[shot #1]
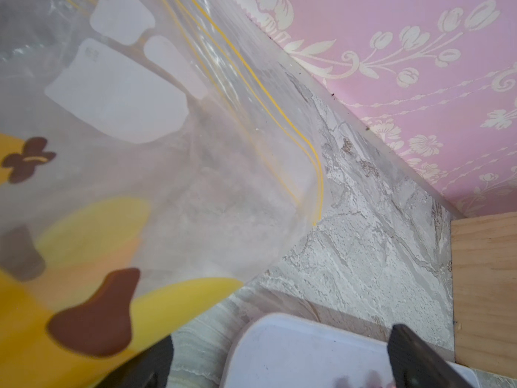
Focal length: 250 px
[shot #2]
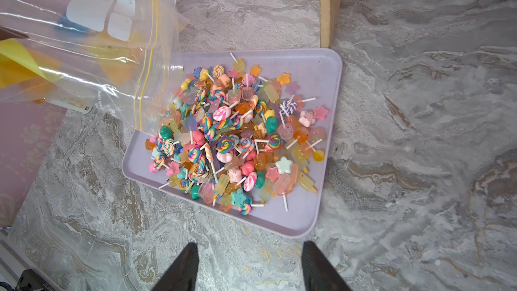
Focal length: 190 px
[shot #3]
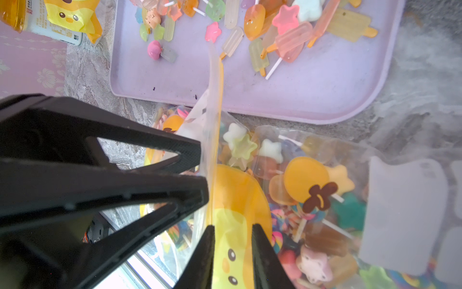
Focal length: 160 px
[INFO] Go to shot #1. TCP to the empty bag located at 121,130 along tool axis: 3.7 inches
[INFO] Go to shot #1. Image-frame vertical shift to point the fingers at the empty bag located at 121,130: up
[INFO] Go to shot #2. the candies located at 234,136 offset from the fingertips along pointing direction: 8.1 inches
